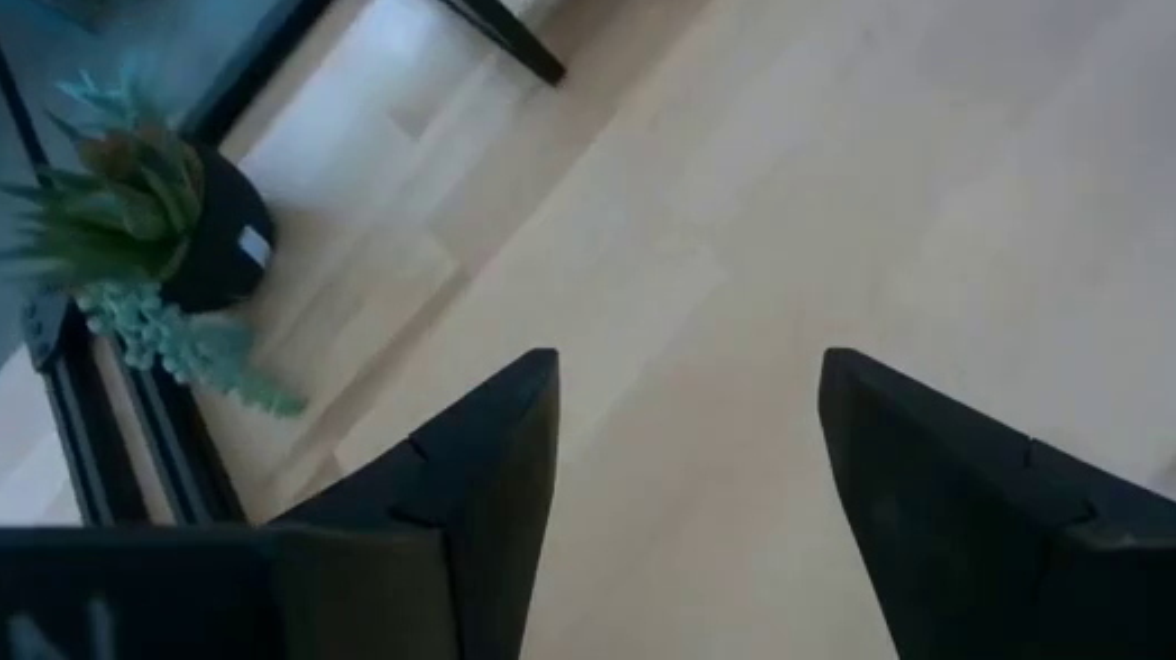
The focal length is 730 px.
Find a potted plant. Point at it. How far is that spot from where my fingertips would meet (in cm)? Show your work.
Where the fingertips would meet: pixel (681, 390), depth: about 11.0 cm
Potted plant: pixel (147, 232), depth: about 33.9 cm
Ahead = object depth - fingertip depth = 33.9 - 11.0 = 22.9 cm
Right of the fingertips: about -23.0 cm
Down from the fingertips: about -3.4 cm
Distance = sqrt(ahead^2 + right^2 + down^2) = sqrt(22.9^2 + (-23.0)^2 + (-3.4)^2) = 32.6 cm
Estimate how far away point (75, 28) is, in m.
2.68
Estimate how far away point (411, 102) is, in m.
0.40
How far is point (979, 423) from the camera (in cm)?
7.9
